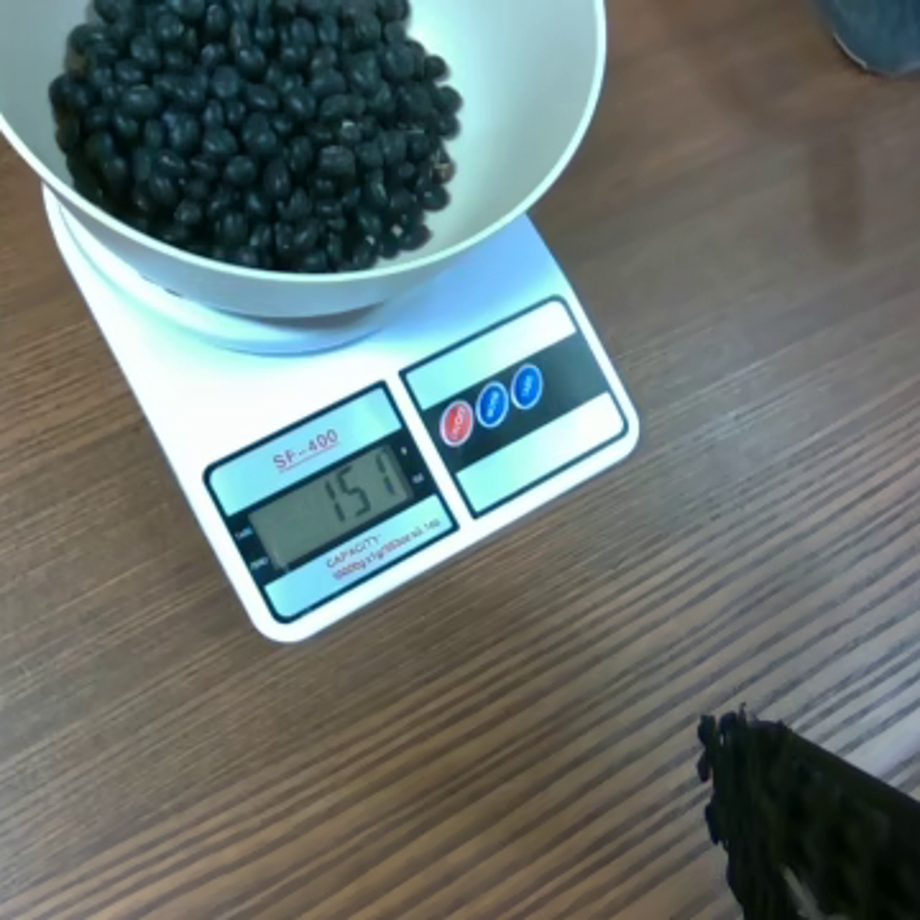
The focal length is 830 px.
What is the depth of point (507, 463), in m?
0.281
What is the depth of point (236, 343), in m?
0.263
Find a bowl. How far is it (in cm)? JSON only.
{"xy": [522, 49], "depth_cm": 25.1}
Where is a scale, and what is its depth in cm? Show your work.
Location: (374, 430)
Edges: (153, 428), (535, 231)
Apparent span = √((535 − 153)² + (428 − 231)²) = 430 px
True span ≈ 15.0 cm
Depth = focal length × true span ÷ apparent span = 830 × 15.0 ÷ 430 = 29.0 cm
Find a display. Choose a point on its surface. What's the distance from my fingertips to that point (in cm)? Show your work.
Where the fingertips would meet: at (337, 755), depth ≈ 9.5 cm
Display: at (351, 497), depth ≈ 26.9 cm
Ahead = object depth − fingertip depth = 26.9 − 9.5 = 17.4 cm
Right of the fingertips ≈ 0.3 cm
Down from the fingertips ≈ -2.2 cm
Total distance = √(ahead² + right² + down²) = √(17.4² + 0.3² + (-2.2)²) = 17.5 cm
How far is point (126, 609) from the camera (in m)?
0.269
